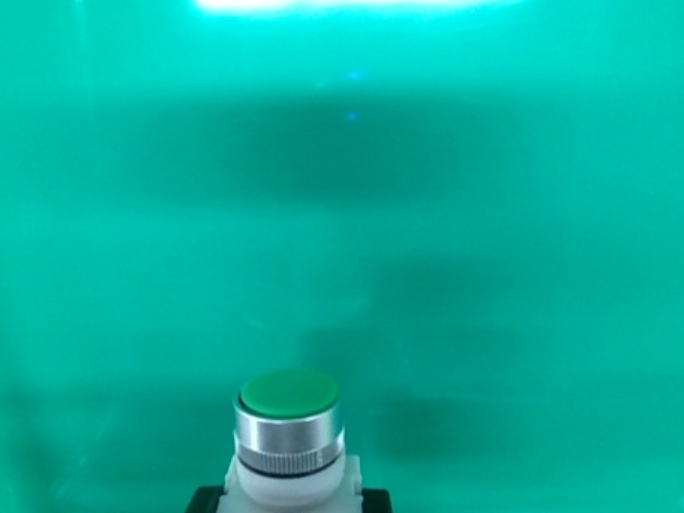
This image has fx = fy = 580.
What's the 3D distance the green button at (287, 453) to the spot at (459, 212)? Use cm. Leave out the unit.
9.0
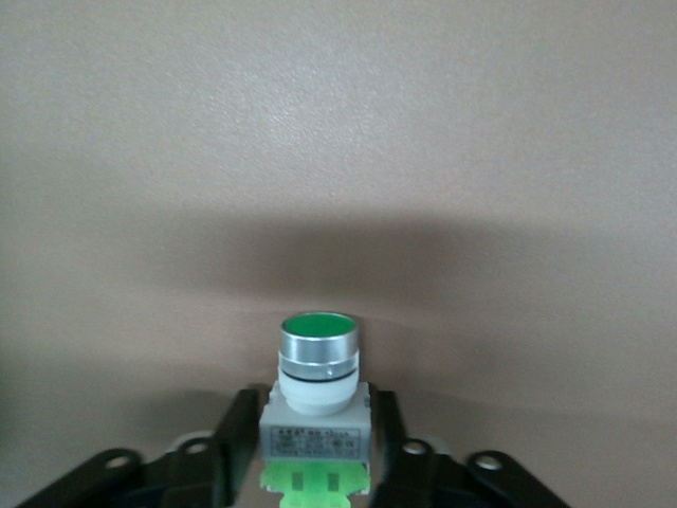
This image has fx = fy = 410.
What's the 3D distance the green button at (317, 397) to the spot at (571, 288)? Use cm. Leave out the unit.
9.9
